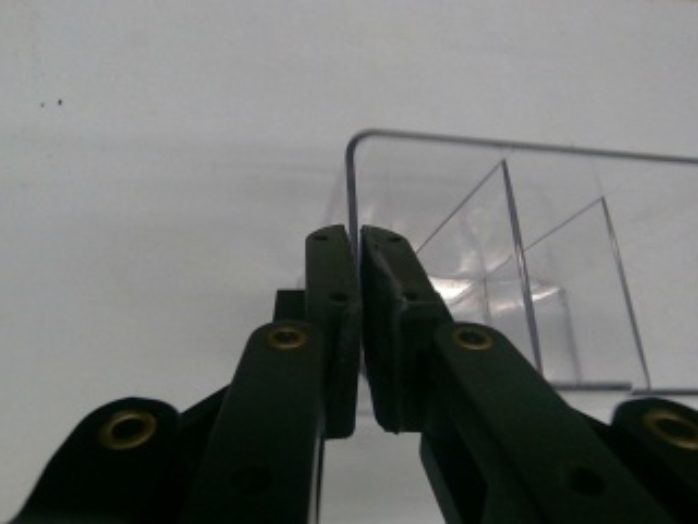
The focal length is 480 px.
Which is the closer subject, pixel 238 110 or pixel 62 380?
pixel 62 380

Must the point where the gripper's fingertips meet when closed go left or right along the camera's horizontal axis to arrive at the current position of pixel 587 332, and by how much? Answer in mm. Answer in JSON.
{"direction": "right", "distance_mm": 108}

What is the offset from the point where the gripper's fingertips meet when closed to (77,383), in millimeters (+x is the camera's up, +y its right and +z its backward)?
(-39, -106, -60)

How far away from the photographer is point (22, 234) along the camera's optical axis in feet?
0.609

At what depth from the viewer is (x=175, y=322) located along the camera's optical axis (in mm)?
189

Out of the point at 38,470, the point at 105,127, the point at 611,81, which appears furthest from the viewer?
the point at 611,81

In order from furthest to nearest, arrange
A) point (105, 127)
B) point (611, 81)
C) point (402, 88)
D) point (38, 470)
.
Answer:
point (611, 81)
point (402, 88)
point (105, 127)
point (38, 470)

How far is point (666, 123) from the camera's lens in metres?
0.277

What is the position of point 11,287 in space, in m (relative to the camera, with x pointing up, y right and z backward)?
(-0.010, -0.134, -0.179)

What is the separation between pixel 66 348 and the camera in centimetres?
17.7

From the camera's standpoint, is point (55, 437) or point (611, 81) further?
point (611, 81)

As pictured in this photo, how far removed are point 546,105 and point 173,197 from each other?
0.660ft

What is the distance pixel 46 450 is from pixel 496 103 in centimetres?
25.9

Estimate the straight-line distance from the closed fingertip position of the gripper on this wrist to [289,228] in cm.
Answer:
10.5

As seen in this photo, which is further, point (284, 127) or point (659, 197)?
point (659, 197)

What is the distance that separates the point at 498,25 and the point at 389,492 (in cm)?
25.1

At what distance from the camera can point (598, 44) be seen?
0.936 ft

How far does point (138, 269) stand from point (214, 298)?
3.4cm

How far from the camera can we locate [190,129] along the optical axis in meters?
0.216

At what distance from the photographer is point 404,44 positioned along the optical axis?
10.09 inches

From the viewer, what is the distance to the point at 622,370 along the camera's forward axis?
224 millimetres

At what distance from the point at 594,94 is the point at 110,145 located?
0.841 feet

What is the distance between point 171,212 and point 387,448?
0.134m

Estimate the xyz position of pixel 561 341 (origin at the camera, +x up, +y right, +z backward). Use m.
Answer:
(-0.036, 0.097, -0.222)

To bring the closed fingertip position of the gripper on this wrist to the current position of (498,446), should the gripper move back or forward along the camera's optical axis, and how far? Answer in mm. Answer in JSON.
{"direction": "back", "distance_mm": 58}

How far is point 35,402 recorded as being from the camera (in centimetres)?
16.9

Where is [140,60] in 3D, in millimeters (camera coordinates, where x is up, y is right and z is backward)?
(97, -100, -221)
